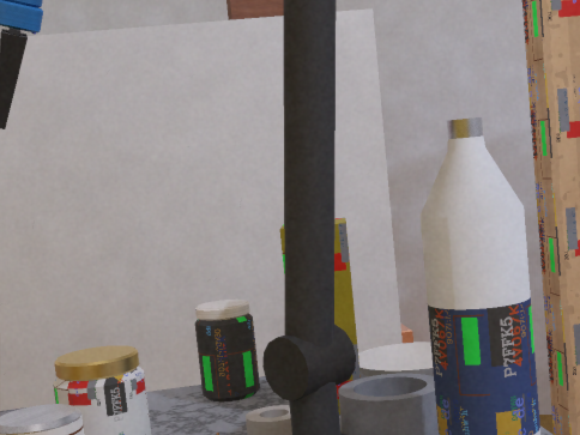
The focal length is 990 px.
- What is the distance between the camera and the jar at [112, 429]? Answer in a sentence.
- The jar at [112, 429] is at a depth of 0.815 meters.
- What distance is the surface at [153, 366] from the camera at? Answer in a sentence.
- The depth at the surface at [153, 366] is 1.549 meters.
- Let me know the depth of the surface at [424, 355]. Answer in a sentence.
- From where the picture was taken, the surface at [424, 355] is about 1.278 meters away.
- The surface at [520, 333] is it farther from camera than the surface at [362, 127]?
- no
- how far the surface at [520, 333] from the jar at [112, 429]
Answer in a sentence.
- The straight-line distance between the surface at [520, 333] and the jar at [112, 429] is 0.348 meters.
